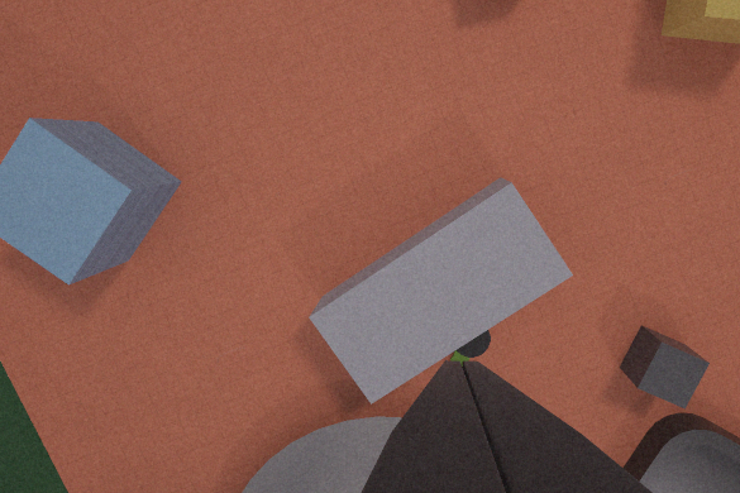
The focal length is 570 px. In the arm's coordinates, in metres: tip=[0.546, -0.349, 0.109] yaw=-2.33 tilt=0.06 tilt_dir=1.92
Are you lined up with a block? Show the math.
Block: at (439, 290)
Going straight down, the gripper lands at: (445, 281)
Error right in the picture ~ -0.003 m
Error up in the picture ~ -0.004 m
Picture right, in the arm's axes = (cos(yaw), sin(yaw)) = (cos(-2.33), sin(-2.33)) = (-0.688, -0.725)
Picture up, in the arm's axes = (-sin(yaw), cos(yaw)) = (0.725, -0.688)
Move = error right * picture right + error up * picture up = -0.003 * (-0.688, -0.725) + (-0.004) * (0.725, -0.688) = (-0.001, 0.005) m
Target = tip + move = (0.546, -0.349) + (-0.001, 0.005) = (0.545, -0.344) m
Length of the move = sqrt((-0.001)**2 + 0.005**2) = 0.005 m
Lined up (within 0.02 m)? 0.005 < 0.02, so yes
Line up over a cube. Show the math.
Cube: at (79, 196)
Going straight down, the gripper lands at: (445, 281)
Error right in the picture ~ -0.157 m
Error up in the picture ~ 0.037 m
Picture right, in the arm's axes = (cos(yaw), sin(yaw)) = (cos(-2.33), sin(-2.33)) = (-0.688, -0.725)
Picture up, in the arm's axes = (-sin(yaw), cos(yaw)) = (0.725, -0.688)
Move = error right * picture right + error up * picture up = -0.157 * (-0.688, -0.725) + 0.037 * (0.725, -0.688) = (0.135, 0.088) m
Target = tip + move = (0.546, -0.349) + (0.135, 0.088) = (0.681, -0.261) m
Length of the move = sqrt(0.135**2 + 0.088**2) = 0.161 m
Already lined up (within 0.02 m)? 0.161 >= 0.02, so no
